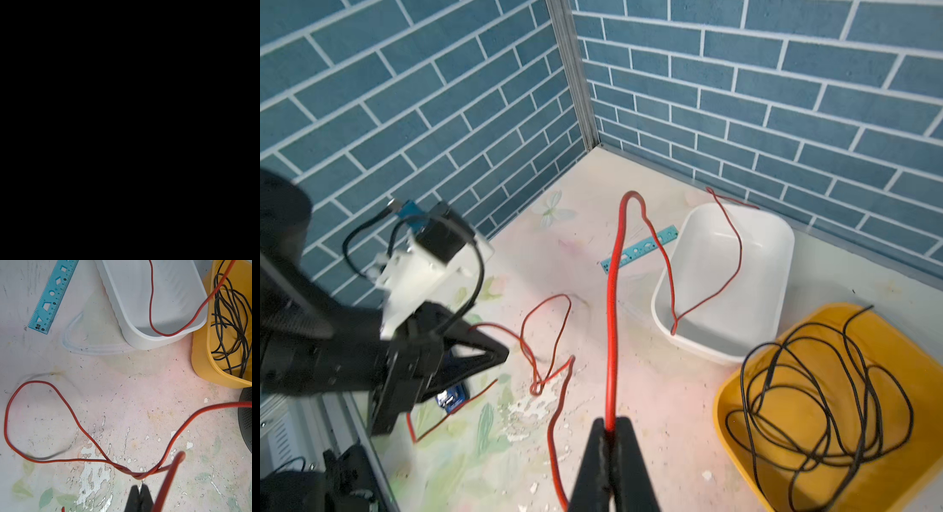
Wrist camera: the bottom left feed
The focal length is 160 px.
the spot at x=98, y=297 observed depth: 32 cm
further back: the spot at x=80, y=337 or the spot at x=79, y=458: the spot at x=80, y=337
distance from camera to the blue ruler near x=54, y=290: 31 cm
